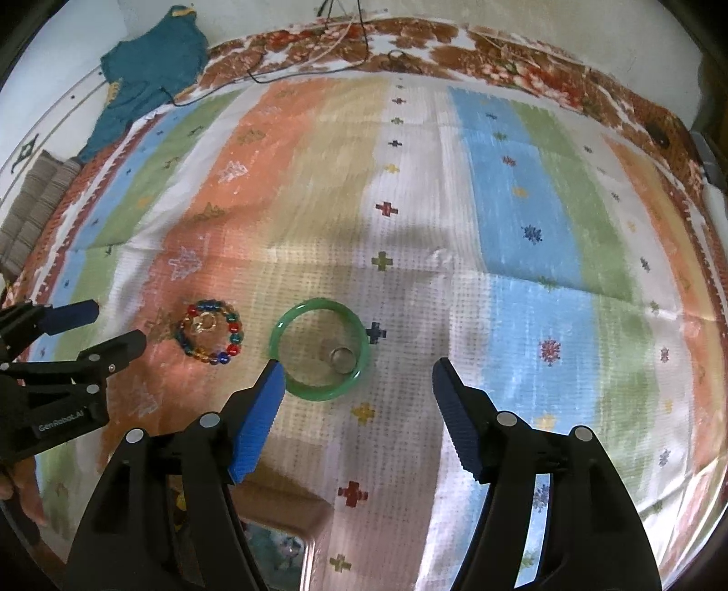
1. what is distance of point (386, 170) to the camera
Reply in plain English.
The camera sees point (386, 170) at a depth of 264 mm.
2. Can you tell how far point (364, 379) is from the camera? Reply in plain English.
The distance from the camera to point (364, 379) comes out to 182 mm.
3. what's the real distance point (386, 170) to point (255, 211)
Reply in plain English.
Measured point to point, point (386, 170) and point (255, 211) are 137 mm apart.
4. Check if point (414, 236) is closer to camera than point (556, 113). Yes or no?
yes
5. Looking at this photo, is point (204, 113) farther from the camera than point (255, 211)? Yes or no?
yes
